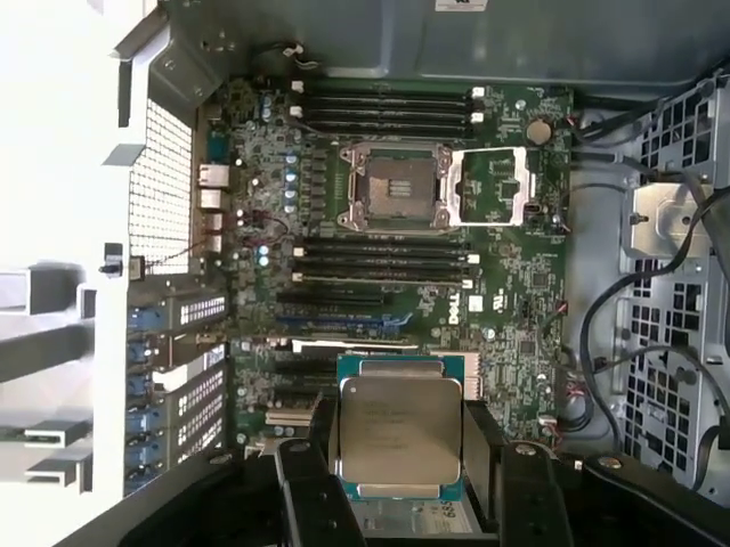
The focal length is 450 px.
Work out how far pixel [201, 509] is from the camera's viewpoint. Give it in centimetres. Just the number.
9.3
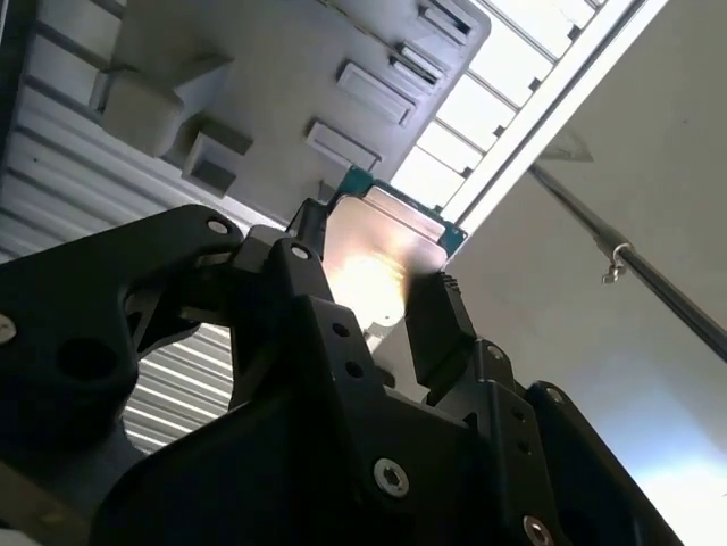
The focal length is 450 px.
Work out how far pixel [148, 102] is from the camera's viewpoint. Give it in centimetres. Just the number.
19.8
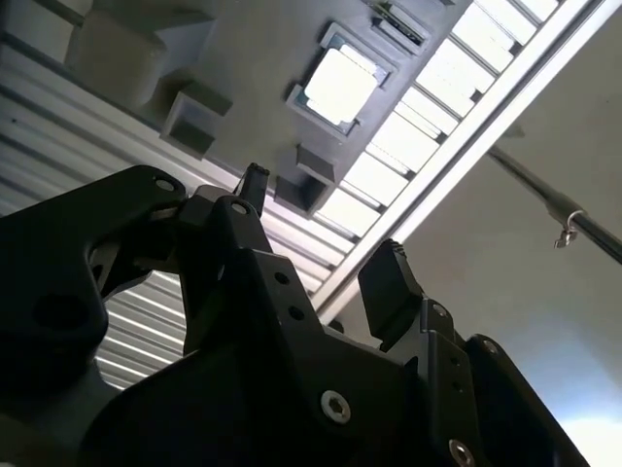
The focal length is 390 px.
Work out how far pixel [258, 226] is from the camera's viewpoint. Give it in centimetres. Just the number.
10.5
